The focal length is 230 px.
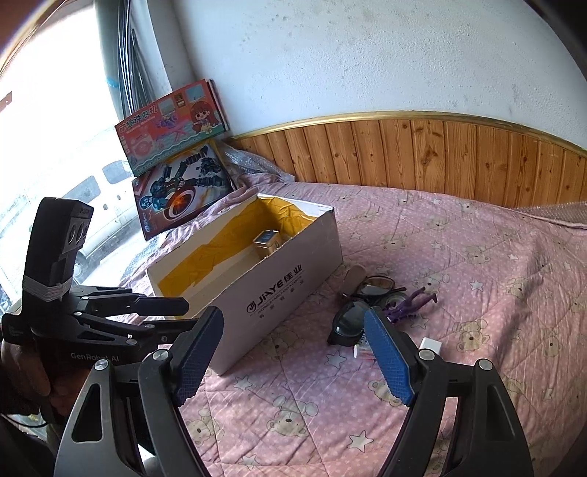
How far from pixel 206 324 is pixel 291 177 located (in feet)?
2.624

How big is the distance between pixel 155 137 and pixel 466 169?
1.107 m

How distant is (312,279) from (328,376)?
0.520ft

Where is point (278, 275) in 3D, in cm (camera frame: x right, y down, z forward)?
(-2.3, 3.9, 30.8)

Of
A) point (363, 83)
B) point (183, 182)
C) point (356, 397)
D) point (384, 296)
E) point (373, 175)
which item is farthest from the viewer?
point (183, 182)

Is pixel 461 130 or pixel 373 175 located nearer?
pixel 461 130

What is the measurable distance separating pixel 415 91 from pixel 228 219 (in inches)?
21.68

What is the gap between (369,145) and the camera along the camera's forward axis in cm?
56.8

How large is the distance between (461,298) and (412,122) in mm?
433

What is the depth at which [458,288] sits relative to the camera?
29.1 cm

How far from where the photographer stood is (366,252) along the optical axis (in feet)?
1.409

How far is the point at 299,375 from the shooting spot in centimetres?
26.5

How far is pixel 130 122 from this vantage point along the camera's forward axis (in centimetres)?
64.4

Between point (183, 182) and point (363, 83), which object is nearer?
point (363, 83)

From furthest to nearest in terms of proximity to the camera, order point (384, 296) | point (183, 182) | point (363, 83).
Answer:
point (183, 182)
point (363, 83)
point (384, 296)

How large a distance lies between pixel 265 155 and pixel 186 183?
1.123 ft

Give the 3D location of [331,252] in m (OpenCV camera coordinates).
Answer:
(0.061, 0.009, 0.380)

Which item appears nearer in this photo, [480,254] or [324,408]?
[324,408]

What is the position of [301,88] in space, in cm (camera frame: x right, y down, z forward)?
(1.9, -49.2, 57.4)

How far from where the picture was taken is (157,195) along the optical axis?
792 millimetres

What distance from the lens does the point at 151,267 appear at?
0.381 metres

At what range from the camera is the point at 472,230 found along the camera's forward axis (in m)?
0.379

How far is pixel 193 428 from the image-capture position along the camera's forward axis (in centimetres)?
21.2
